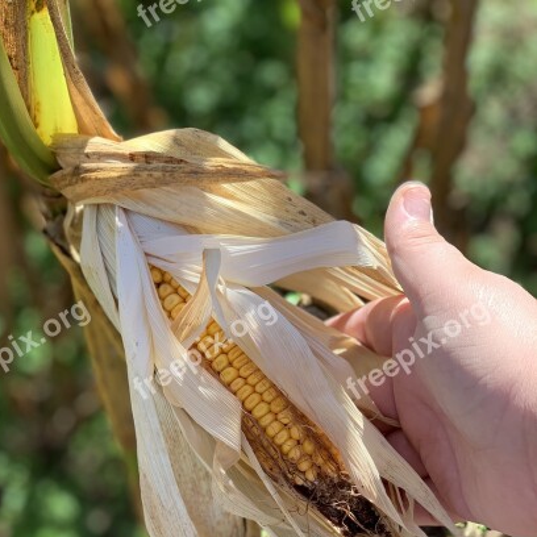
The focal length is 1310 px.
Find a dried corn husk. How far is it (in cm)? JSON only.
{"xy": [194, 409], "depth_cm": 55.6}
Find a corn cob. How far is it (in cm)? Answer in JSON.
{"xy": [277, 424], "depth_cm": 56.9}
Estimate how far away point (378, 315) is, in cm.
63.0
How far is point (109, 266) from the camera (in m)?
0.563
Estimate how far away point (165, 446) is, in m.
0.555
